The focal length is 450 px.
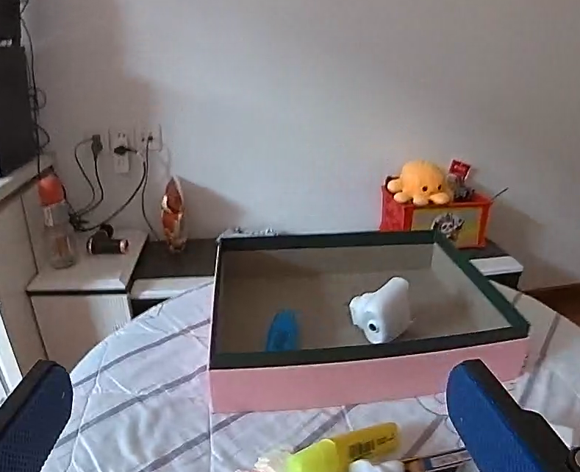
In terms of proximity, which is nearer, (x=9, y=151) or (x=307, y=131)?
(x=9, y=151)

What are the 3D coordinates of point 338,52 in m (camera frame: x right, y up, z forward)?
(0.161, 0.579, 1.353)

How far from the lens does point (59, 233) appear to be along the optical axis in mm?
1151

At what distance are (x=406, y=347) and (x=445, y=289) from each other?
8.35 inches

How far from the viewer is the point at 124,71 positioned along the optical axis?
1.278 metres

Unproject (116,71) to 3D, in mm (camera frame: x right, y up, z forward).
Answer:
(-535, 514, 1275)

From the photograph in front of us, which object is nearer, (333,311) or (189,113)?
(333,311)

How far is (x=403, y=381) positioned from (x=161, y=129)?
1210 millimetres

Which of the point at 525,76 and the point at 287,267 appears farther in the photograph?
the point at 525,76

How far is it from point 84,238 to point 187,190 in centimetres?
37.2

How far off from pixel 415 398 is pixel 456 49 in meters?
1.376

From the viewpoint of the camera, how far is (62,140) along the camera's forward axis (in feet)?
4.327

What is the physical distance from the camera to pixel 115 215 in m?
1.415

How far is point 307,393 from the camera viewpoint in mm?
347

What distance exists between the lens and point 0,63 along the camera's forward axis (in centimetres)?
97.9

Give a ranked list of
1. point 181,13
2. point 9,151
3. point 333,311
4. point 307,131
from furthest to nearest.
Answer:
1. point 307,131
2. point 181,13
3. point 9,151
4. point 333,311

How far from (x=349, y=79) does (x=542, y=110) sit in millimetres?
802

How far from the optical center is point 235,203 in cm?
147.8

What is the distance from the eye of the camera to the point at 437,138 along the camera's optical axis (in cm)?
149.4

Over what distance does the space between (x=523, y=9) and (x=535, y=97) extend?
1.113 ft

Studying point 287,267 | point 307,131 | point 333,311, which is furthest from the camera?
point 307,131

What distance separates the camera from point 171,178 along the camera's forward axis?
4.647 ft

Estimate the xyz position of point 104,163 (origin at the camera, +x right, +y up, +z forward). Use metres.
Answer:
(-0.591, 0.234, 1.355)
